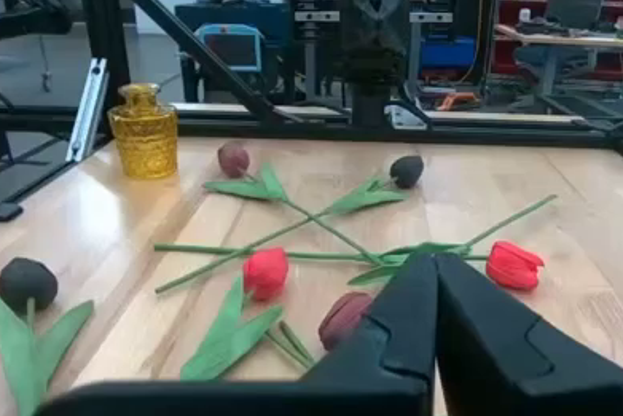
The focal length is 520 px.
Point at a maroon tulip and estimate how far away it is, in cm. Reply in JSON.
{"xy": [346, 311], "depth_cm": 34.0}
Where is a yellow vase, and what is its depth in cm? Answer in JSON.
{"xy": [145, 120], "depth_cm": 57.9}
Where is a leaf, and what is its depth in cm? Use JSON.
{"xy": [10, 332], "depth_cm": 30.8}
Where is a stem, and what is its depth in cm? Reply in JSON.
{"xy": [552, 196], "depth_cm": 58.7}
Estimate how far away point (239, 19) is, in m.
2.651
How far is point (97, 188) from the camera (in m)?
0.567
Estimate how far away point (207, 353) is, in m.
0.315
